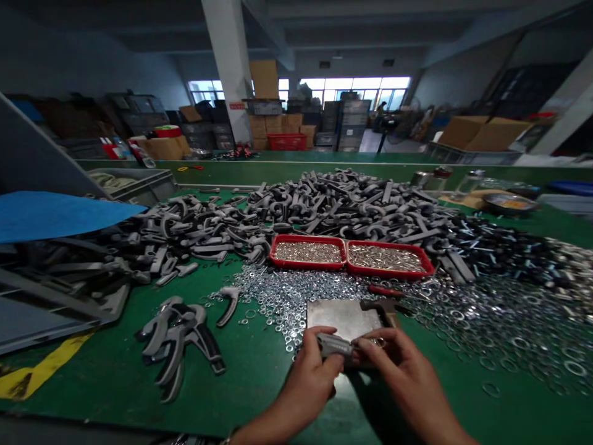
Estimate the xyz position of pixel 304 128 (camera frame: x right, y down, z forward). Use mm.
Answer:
(156, -2511, 4006)

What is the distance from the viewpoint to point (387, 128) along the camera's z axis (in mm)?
2323

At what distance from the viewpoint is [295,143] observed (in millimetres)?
3633

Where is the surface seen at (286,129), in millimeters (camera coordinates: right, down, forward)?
(-180, -2338, 3764)

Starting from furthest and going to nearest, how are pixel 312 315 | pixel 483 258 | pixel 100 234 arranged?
pixel 483 258 > pixel 100 234 > pixel 312 315

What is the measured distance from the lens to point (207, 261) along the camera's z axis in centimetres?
55.5

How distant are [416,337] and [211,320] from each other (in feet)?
1.394

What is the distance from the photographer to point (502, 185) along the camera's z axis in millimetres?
1035

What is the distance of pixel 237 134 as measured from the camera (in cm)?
439.0

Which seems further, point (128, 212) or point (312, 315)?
point (128, 212)

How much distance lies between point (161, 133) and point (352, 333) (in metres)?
2.018

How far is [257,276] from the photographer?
1.618 feet

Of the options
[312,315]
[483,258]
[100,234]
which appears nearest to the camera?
[312,315]

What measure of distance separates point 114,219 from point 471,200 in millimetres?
1335

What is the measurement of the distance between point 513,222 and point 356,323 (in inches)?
34.07

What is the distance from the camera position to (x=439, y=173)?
850 millimetres

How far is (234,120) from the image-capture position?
4150mm

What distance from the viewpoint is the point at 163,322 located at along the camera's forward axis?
34.9 centimetres

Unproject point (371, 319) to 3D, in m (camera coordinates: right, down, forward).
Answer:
(0.155, 0.269, 0.385)

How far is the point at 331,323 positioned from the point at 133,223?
629 mm

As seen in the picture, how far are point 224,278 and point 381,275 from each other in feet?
1.336

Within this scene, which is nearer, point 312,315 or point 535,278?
point 312,315

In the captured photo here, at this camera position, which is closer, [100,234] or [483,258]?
[100,234]
